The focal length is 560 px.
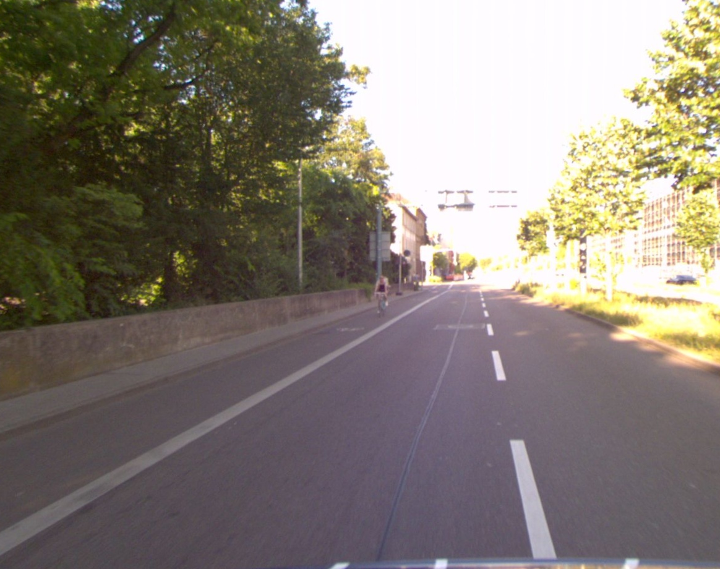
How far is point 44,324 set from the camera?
26.7 ft

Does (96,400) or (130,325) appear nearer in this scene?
(96,400)

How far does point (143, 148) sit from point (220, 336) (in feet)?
18.0

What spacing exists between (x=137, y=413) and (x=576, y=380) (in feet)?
19.9

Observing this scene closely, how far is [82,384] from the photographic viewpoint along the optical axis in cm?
884

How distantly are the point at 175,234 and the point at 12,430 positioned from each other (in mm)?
7486

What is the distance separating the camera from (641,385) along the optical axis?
24.3ft

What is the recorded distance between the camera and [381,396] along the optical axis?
7872 millimetres

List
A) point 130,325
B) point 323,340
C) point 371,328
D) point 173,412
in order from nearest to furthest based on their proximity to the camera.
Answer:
point 173,412 → point 130,325 → point 323,340 → point 371,328

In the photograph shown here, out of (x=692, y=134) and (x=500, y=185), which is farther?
(x=500, y=185)

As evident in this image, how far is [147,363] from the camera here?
10374 mm

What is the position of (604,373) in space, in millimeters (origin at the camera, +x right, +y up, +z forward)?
(3897, -1404, 8379)

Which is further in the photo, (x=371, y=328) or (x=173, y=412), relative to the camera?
(x=371, y=328)

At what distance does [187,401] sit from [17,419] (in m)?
1.90

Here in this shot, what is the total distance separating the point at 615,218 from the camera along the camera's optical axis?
64.5 feet

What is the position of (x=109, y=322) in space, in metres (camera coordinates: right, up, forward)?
(-4.54, -0.70, 11.40)

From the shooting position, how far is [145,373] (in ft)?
32.8

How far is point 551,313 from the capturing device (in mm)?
19999

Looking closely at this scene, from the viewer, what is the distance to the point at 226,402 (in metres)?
8.06

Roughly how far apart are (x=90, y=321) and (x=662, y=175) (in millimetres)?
11082

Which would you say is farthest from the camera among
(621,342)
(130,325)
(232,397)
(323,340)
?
(323,340)

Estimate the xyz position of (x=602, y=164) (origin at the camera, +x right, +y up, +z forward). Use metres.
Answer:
(8.68, 4.23, 18.77)

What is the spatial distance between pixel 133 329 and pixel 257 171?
27.5ft
